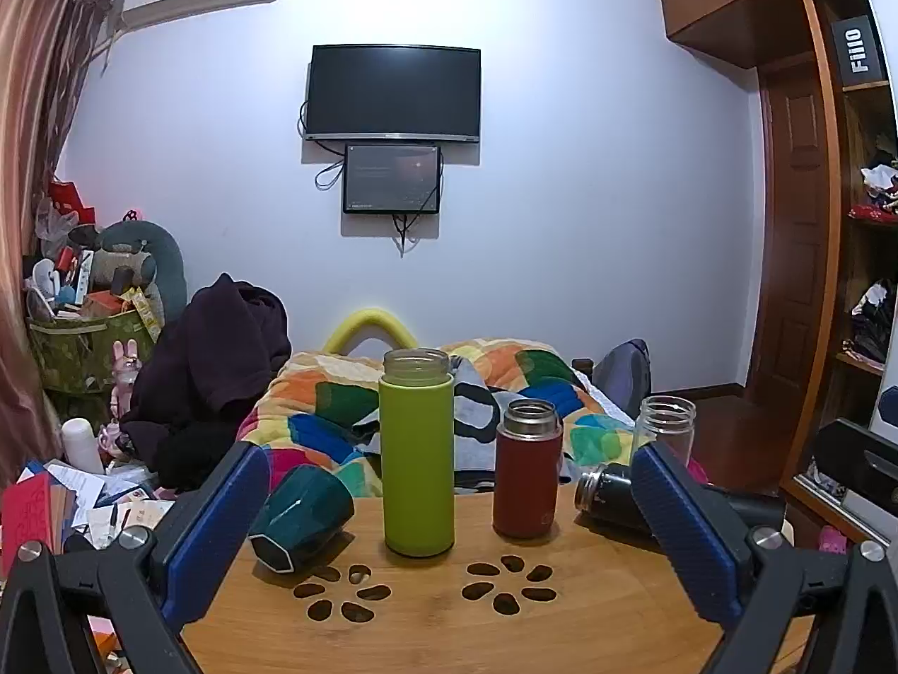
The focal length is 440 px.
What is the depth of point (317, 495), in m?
0.338
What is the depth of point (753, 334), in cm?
217.6
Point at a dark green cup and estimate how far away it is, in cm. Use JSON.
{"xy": [307, 507], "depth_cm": 32.5}
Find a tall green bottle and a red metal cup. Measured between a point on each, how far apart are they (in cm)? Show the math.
Tall green bottle: pixel (417, 392), depth: about 32.7 cm
Red metal cup: pixel (527, 459), depth: about 36.3 cm
Offset in the image plane: about 11.4 cm
Depth offset = 36.3 - 32.7 = 3.6 cm
Distance = sqrt(offset in the image plane^2 + depth offset^2) = sqrt(11.4^2 + 3.6^2) = 12.0 cm
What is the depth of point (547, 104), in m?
1.807
